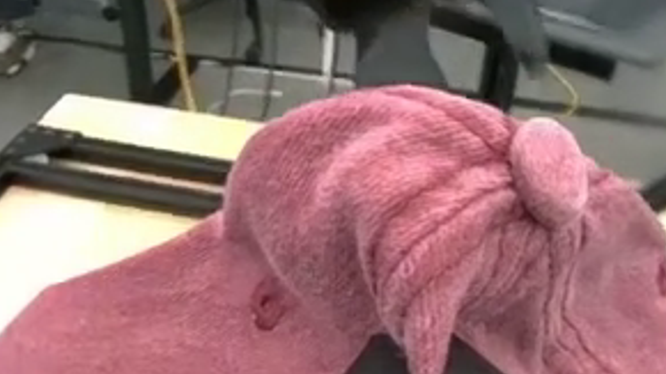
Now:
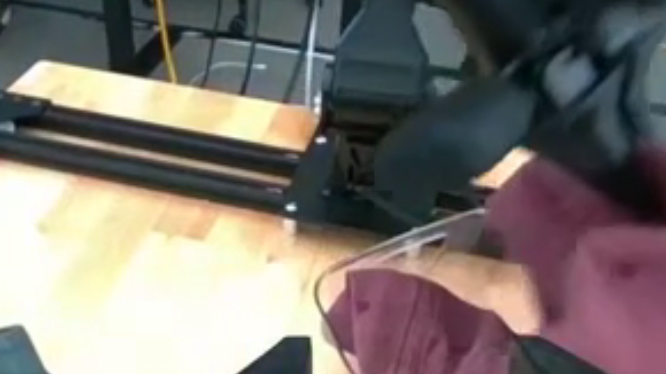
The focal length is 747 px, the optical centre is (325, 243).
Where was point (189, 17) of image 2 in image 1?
[206, 46]
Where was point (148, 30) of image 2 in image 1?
[165, 60]
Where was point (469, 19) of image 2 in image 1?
moved
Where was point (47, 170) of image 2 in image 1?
[80, 199]
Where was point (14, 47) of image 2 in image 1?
[37, 80]
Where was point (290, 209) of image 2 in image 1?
hidden
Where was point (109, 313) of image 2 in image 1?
hidden
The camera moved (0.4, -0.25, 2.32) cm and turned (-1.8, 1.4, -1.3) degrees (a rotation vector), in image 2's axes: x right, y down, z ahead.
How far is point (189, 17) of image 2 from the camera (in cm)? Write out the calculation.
Match in image 1: (206, 46)
Lens distortion: small
Without the rotation = (206, 46) rotated by (1.8, -1.4, 1.3) degrees = (191, 17)
Shift in x = 191 - 189 = 2 px, too small to triangulate
Depth: about 286.9 cm
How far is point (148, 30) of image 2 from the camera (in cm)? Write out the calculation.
Match in image 1: (165, 60)
Lens distortion: small
Without the rotation = (165, 60) rotated by (1.8, -1.4, 1.3) degrees = (149, 30)
Shift in x = 149 - 148 = 1 px, too small to triangulate
Depth: about 268.0 cm
